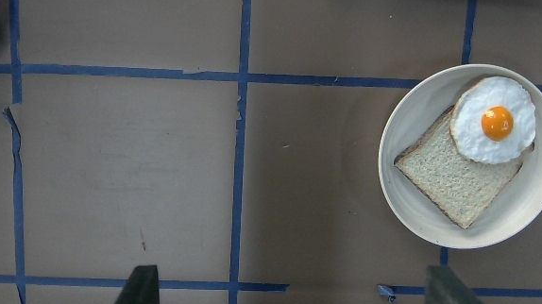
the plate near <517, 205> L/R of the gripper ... right
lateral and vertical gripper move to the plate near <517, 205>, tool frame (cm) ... right by 28; down by 7
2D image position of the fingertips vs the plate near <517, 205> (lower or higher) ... lower
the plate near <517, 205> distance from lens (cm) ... 49
